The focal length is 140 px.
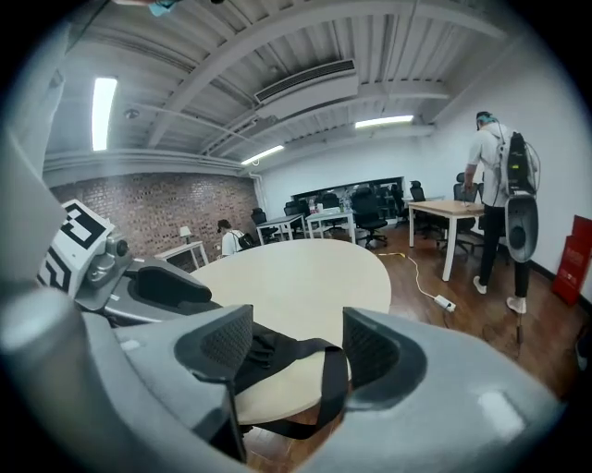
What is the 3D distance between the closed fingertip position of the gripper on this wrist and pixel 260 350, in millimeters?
155

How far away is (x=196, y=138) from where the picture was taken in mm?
2136

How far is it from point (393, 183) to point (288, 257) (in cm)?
427.9

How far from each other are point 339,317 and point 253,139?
385.7 cm

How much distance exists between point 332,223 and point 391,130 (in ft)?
9.722

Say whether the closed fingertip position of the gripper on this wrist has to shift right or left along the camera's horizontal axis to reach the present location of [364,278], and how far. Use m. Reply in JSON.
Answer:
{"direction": "right", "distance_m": 0.212}

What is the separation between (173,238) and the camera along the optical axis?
2282 millimetres

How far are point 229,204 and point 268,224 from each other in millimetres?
1748

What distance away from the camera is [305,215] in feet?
15.379

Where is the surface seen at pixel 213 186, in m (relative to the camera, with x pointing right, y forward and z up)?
(-2.252, 3.261, 1.372)

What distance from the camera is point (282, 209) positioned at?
4870 millimetres

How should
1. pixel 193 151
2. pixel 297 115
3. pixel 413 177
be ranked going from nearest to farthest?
pixel 297 115 < pixel 193 151 < pixel 413 177

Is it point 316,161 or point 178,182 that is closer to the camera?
point 178,182

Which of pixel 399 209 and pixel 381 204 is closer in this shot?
pixel 399 209

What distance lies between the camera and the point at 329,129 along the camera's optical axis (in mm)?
3256

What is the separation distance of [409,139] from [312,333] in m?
4.990

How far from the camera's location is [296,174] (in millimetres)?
4297

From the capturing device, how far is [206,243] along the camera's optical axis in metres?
3.022

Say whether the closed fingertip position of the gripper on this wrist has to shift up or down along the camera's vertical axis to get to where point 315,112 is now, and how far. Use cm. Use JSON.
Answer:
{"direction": "up", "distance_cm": 233.0}

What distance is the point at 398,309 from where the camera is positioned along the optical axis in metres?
0.996

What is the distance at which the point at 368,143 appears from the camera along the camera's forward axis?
328.1 cm

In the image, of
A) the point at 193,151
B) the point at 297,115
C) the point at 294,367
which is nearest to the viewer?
the point at 294,367

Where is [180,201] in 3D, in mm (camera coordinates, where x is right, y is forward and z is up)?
(-2534, 2455, 776)

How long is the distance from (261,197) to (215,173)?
72.71 inches

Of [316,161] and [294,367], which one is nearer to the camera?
[294,367]

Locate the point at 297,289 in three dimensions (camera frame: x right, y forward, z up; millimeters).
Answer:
(-2, 424, -164)

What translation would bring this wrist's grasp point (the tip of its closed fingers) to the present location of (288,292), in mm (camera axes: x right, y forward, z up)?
(-23, 311, -118)
